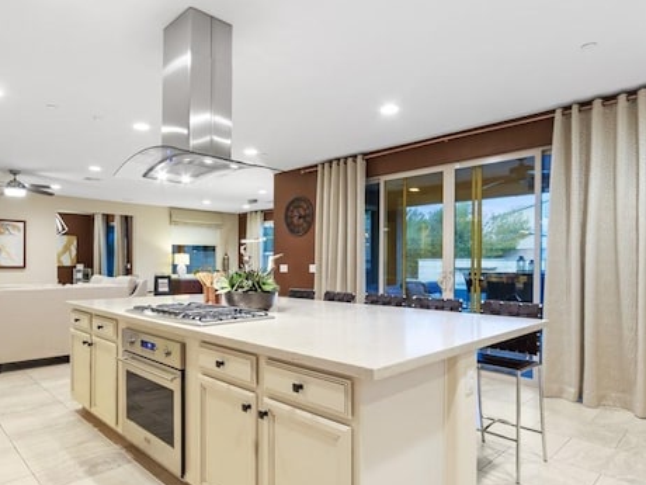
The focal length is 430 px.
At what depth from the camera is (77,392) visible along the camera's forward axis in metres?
2.95

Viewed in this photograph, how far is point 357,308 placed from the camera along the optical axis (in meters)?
2.89

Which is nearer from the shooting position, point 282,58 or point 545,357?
point 282,58

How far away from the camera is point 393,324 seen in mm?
2158

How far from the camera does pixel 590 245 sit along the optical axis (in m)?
3.78

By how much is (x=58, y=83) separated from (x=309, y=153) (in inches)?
121

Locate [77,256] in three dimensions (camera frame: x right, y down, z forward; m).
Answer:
(-5.78, 0.33, 9.54)

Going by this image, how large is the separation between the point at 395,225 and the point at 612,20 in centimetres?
317

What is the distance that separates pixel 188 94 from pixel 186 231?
891cm

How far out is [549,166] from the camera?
4.34 meters

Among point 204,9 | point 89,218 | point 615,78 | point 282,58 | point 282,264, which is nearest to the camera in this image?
point 204,9

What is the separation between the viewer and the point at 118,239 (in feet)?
31.3

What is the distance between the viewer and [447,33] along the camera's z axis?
8.83ft

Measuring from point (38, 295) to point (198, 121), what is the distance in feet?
10.7

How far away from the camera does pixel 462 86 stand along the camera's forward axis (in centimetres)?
354

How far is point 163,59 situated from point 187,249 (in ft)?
28.8

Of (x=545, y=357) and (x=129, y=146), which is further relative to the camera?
(x=129, y=146)

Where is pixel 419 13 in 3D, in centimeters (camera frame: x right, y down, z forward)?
(52, -126, 246)

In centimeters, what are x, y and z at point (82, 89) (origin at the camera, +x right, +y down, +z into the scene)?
(-193, -122, 327)

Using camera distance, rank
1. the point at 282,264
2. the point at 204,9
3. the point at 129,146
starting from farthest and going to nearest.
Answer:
the point at 282,264, the point at 129,146, the point at 204,9

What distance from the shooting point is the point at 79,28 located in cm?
242

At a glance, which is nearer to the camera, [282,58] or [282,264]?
[282,58]

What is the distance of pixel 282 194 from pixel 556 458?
16.3ft
